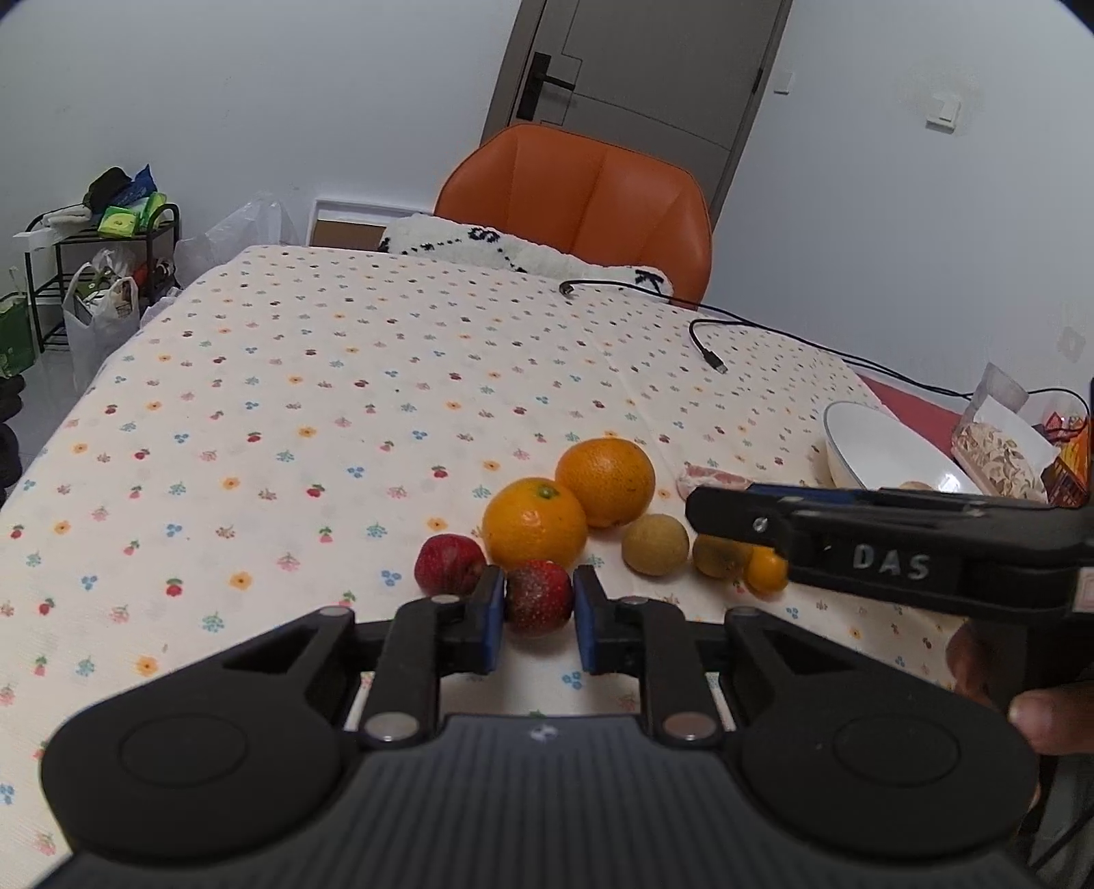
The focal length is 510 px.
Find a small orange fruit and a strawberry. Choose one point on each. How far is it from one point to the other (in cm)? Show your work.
Small orange fruit: at (609, 473), depth ≈ 20.5 cm
Strawberry: at (537, 587), depth ≈ 14.4 cm
Difference across the image ≈ 4.2 cm
Depth difference = 20.5 - 14.4 = 6.1 cm
Straight-line distance = √(difference across the image² + depth difference²) = √(4.2² + 6.1²) = 7.4 cm
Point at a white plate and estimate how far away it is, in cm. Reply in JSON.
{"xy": [875, 452], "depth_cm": 35.1}
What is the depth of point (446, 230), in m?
0.74
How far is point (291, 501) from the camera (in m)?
0.19
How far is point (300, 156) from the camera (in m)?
1.29
